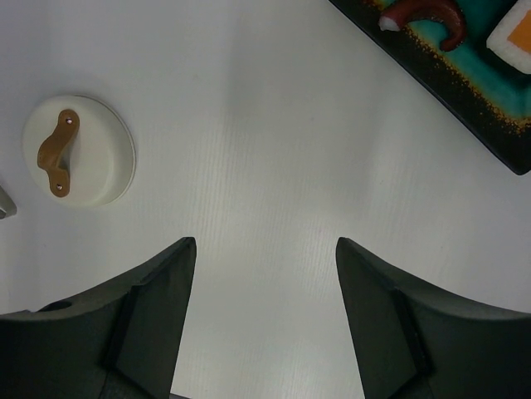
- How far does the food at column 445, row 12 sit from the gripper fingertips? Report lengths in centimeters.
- Approximately 20.4 centimeters
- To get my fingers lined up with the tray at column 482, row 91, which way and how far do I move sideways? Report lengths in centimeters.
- Right by 15.7 centimeters
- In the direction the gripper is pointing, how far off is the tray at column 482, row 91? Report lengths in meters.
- Approximately 0.130 meters
